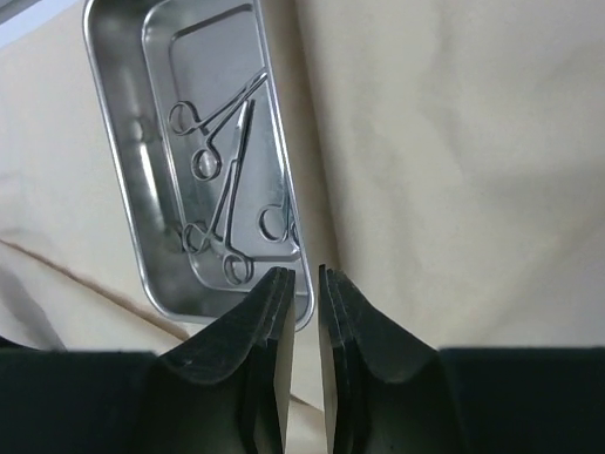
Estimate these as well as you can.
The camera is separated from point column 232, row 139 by 31.9 centimetres.
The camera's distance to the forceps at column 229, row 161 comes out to 32.6 centimetres.
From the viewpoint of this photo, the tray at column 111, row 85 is 33.9 centimetres away.
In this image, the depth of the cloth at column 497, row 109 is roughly 22.1 centimetres.
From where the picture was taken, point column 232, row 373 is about 6.2 centimetres away.
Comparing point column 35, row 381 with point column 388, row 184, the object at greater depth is point column 388, row 184.
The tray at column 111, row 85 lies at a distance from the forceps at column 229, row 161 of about 10.8 centimetres.
